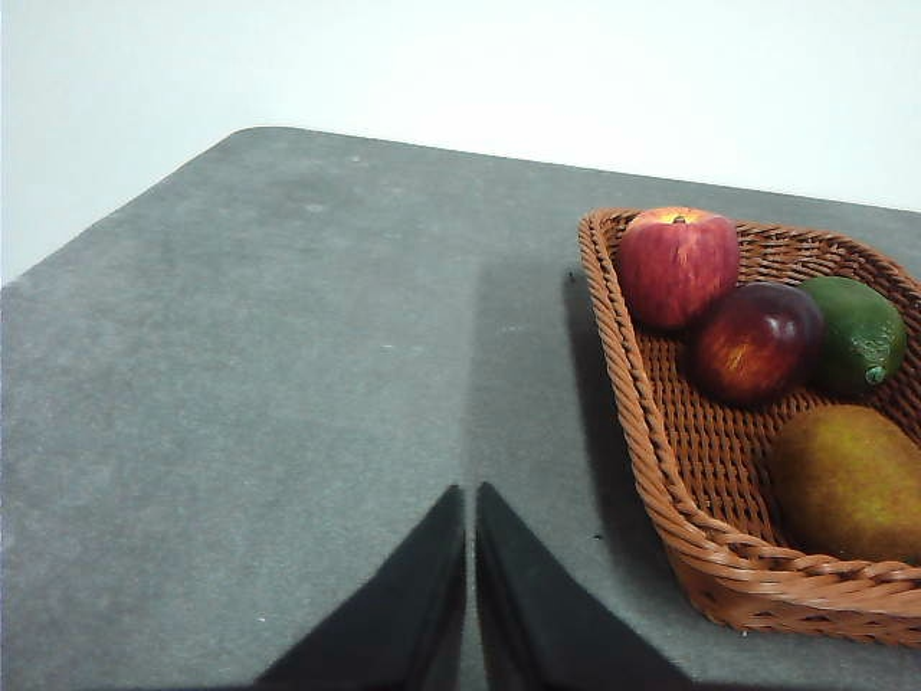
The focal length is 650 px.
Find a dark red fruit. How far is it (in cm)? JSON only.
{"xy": [756, 341], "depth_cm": 31.5}
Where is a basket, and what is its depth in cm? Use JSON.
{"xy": [677, 504], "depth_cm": 20.6}
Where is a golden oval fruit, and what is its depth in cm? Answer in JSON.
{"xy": [849, 482], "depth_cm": 24.3}
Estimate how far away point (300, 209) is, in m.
0.522
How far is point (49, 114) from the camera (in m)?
0.678
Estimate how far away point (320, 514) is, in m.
0.263
